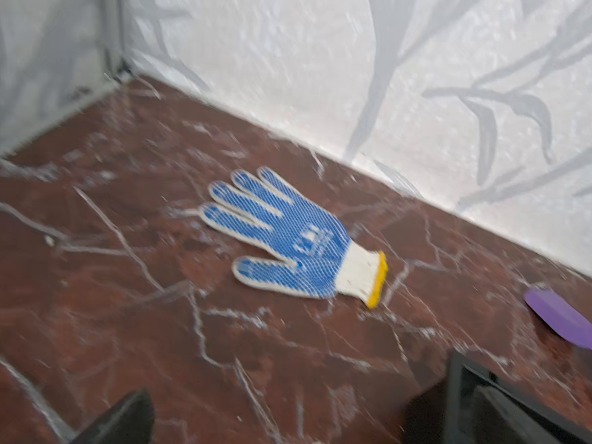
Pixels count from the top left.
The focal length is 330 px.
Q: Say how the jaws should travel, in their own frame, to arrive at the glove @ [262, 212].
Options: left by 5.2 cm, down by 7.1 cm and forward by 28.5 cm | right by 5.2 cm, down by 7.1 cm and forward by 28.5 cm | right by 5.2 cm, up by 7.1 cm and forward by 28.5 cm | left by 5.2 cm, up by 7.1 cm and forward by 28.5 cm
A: left by 5.2 cm, down by 7.1 cm and forward by 28.5 cm
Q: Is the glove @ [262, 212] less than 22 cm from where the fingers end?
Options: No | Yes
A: No
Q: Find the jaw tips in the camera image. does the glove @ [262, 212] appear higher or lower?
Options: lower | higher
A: higher
